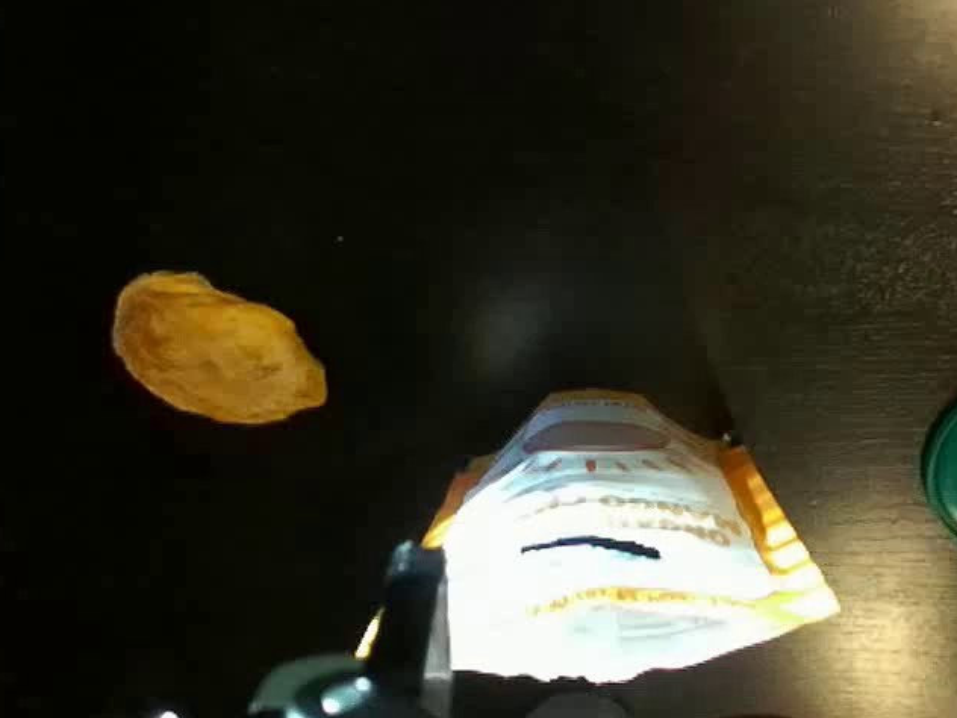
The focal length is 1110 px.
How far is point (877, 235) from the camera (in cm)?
46.2
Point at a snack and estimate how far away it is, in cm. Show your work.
Position in the image: (211, 346)
Edges: (115, 308), (322, 402)
Size in pixels = sqrt((322 - 115)^2 + (402 - 308)^2) = 227 px
True size: about 9.7 cm
Depth = focal length * true size / size in pixels = 1110 * 9.7 / 227 = 47.4 cm
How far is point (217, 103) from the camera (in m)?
0.453
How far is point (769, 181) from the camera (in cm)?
45.5
